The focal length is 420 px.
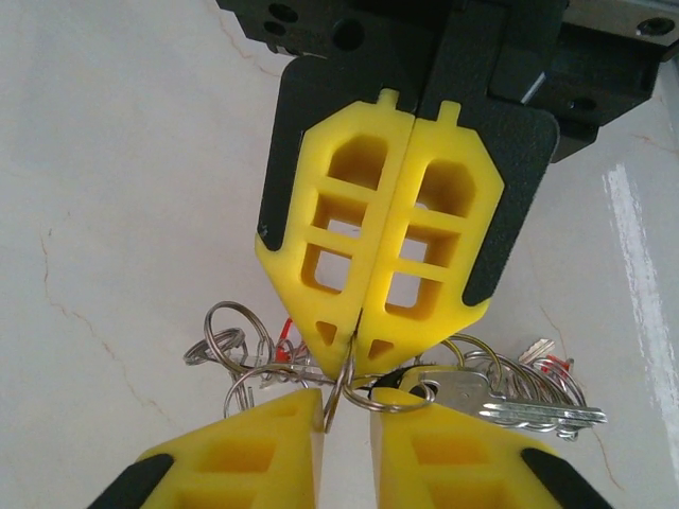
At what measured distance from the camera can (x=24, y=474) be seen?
12.30 inches

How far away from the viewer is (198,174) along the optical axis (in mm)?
336

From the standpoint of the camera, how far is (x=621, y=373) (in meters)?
0.219

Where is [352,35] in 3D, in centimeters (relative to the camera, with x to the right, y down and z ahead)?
(0.3, -4.3, 8.3)

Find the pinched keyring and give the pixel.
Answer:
(340, 391)

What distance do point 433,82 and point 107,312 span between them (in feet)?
1.086

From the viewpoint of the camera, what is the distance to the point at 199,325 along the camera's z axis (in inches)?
11.83

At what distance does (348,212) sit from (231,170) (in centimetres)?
26.0

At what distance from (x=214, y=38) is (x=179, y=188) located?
144 mm

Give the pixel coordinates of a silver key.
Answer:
(509, 403)

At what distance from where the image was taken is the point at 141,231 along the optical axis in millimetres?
339

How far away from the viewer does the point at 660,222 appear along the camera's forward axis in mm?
232

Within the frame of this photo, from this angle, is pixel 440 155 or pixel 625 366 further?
pixel 625 366

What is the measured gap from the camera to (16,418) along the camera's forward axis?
12.91 inches

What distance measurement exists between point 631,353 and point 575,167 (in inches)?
4.40

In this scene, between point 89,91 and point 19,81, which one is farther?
point 19,81

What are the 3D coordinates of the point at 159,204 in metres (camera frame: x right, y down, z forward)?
(-0.148, -0.041, 0.340)

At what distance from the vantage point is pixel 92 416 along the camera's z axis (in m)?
0.308
